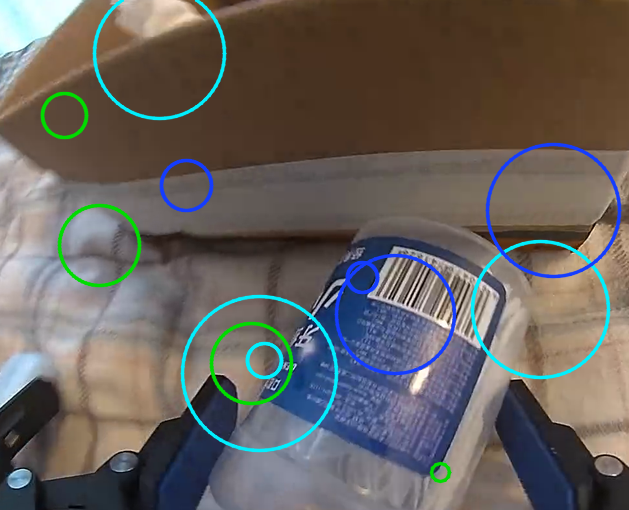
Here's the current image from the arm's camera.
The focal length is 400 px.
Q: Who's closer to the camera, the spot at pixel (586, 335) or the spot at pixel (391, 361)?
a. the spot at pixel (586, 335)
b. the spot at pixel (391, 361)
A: b.
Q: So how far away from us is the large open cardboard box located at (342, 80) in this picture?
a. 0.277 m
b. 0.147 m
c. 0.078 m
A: c.
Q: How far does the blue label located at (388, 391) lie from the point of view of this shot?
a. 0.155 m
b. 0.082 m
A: b.
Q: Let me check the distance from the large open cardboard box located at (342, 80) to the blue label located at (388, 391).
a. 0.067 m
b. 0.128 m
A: a.
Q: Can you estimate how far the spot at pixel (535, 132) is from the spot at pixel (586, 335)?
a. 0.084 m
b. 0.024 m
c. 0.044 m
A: a.
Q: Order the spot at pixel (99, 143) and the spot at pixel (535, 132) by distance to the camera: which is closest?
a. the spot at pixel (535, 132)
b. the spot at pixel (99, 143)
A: a.
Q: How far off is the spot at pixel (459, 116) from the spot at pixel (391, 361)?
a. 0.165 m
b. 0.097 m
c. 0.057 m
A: c.
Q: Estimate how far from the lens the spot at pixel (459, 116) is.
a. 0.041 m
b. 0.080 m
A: b.
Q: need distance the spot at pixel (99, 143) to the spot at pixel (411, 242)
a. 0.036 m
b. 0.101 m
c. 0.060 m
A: b.
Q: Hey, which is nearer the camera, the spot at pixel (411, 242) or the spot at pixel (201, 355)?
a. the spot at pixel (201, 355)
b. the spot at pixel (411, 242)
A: b.
